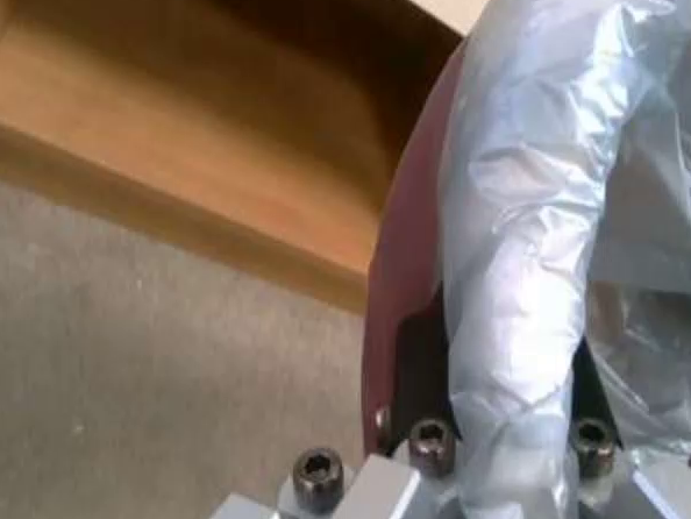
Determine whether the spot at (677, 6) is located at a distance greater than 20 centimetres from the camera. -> nope
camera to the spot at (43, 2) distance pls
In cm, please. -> 50.8 centimetres
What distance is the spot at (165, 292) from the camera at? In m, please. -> 0.516 metres
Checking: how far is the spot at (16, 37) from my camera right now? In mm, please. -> 482 millimetres
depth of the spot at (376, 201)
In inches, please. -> 23.3 inches
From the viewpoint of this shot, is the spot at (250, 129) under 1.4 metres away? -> yep
